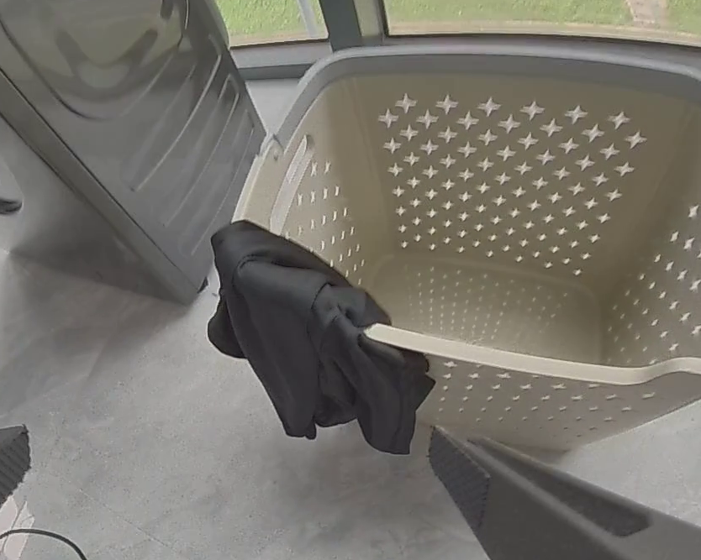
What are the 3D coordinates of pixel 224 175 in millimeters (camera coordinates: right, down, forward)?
(-206, -174, 694)

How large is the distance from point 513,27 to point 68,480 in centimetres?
114.5

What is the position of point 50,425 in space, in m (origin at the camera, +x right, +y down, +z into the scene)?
(-0.493, 0.273, 0.625)

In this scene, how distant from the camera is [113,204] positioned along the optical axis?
0.465 m

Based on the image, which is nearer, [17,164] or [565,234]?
[17,164]

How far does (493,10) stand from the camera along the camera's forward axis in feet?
2.482

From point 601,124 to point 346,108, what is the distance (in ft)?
0.811

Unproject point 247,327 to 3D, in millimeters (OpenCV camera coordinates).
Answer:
(-72, 35, 311)

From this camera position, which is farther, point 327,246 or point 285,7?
point 285,7

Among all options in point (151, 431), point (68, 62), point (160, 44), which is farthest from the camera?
point (151, 431)

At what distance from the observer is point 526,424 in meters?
0.427

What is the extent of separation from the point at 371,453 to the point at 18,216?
624 millimetres

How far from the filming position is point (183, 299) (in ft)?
2.166

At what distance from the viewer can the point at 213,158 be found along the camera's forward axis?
0.652 m

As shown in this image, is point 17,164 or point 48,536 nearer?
point 17,164

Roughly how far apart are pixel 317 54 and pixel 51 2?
0.661 metres

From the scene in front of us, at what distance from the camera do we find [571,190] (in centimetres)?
46.2

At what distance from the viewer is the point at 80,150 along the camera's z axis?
1.299 feet

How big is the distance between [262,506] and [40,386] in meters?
0.468

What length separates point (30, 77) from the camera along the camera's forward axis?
1.026 feet

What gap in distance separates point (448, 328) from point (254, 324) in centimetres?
38.1

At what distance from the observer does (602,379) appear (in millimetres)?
258

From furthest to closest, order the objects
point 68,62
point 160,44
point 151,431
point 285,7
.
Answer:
point 285,7 → point 151,431 → point 160,44 → point 68,62
